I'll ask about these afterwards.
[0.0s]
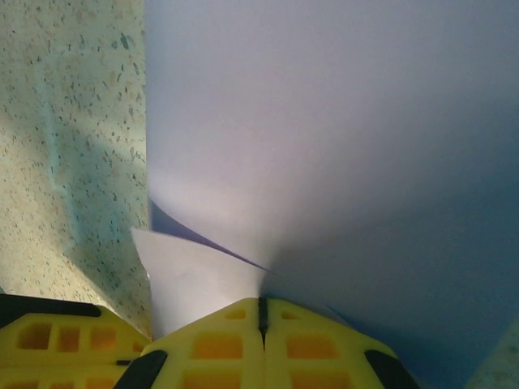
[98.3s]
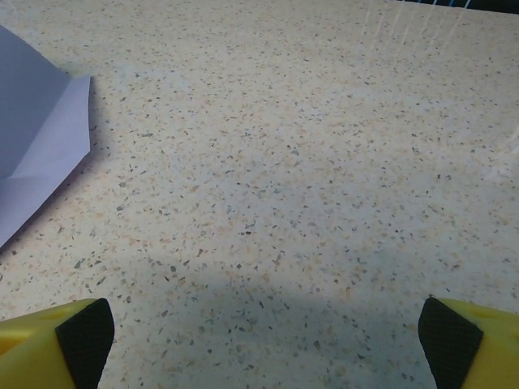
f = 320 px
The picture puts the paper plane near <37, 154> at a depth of 8 inches.
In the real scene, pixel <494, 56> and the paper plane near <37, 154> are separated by 16 inches, point to point.
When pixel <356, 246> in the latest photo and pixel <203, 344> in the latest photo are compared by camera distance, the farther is pixel <356, 246> in the latest photo.
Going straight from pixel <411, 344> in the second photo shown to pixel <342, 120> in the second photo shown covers 6 inches.
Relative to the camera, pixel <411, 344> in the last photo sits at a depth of 6 inches.
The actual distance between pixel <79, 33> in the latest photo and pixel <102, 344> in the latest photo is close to 12 inches.
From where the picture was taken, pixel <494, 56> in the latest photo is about 12 inches away.
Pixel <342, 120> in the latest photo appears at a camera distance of 9 inches.
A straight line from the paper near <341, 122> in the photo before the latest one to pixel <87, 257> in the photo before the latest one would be 6 inches long.
